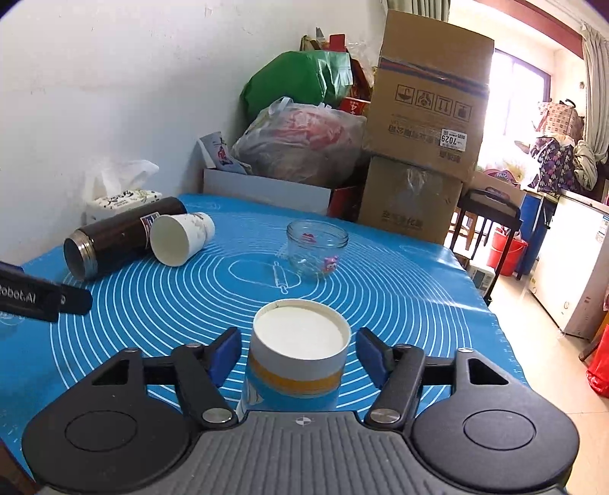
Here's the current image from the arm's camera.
Let me know the depth of pixel (x=272, y=338). Use millimeters. Number only. 134
Camera distance of pixel (x=184, y=175) in millimeters? Number only. 681
What distance is pixel (x=124, y=126) from the camera at in millimeters? Number only. 428
Which one is deeper in the image, pixel (x=214, y=300) or pixel (x=381, y=113)? pixel (x=381, y=113)
